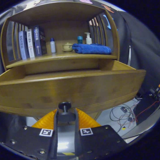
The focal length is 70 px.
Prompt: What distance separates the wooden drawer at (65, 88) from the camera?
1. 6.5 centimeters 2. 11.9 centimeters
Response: 2.

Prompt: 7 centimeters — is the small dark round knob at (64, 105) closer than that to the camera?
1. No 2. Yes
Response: 1.

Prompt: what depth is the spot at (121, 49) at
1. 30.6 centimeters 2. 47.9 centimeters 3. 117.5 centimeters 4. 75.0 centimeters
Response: 4.

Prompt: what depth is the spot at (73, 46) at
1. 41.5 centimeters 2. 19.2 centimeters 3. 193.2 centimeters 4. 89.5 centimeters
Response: 1.

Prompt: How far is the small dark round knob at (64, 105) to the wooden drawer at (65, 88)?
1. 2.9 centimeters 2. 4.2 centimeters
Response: 2.

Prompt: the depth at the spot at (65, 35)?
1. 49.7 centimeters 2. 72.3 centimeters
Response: 1.

